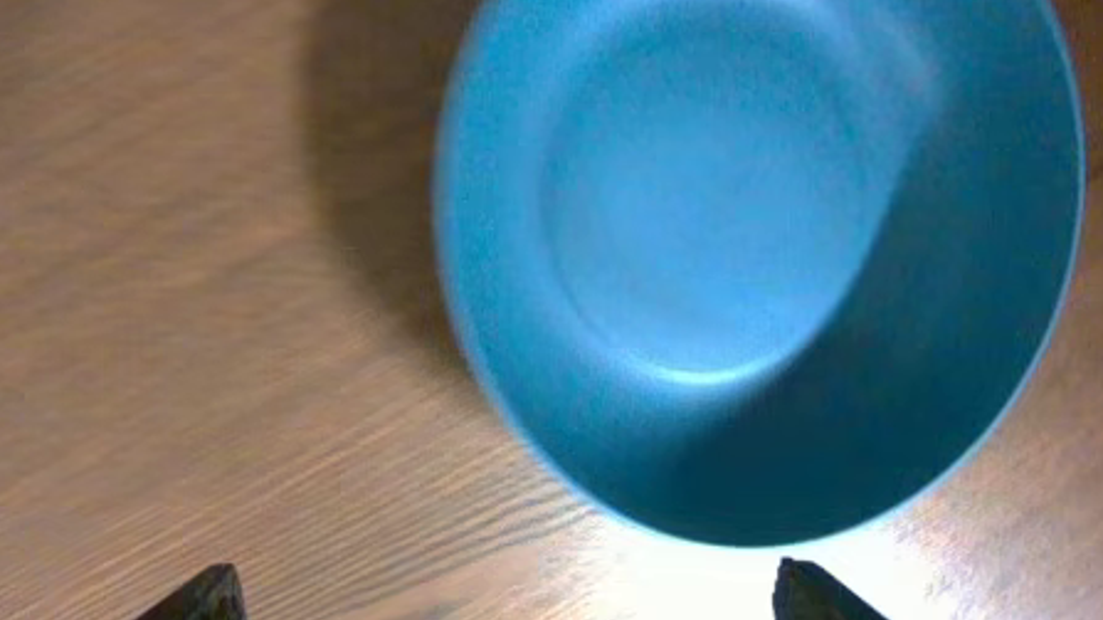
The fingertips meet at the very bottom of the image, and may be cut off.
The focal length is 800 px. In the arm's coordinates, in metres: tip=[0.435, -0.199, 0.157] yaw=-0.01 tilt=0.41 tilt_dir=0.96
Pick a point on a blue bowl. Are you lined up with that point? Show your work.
Blue bowl: pixel (758, 186)
Where the gripper would land: (371, 381)
Gap right in the picture ≈ 0.130 m
Gap up in the picture ≈ 0.062 m
Picture right, in the arm's axes = (cos(yaw), sin(yaw)) = (cos(-0.01), sin(-0.01)) = (1.000, -0.010)
Picture up, in the arm's axes = (-sin(yaw), cos(yaw)) = (0.010, 1.000)
Move = gap right · picture right + gap up · picture up = 0.130 · (1.000, -0.010) + 0.062 · (0.010, 1.000) = (0.131, 0.061) m
Goal = tip + move = (0.435, -0.199) + (0.131, 0.061) = (0.566, -0.138) m
Length of the move = √(0.131² + 0.061²) = 0.145 m
Lined up (within 0.02 m)? 0.145 ≥ 0.02, so no
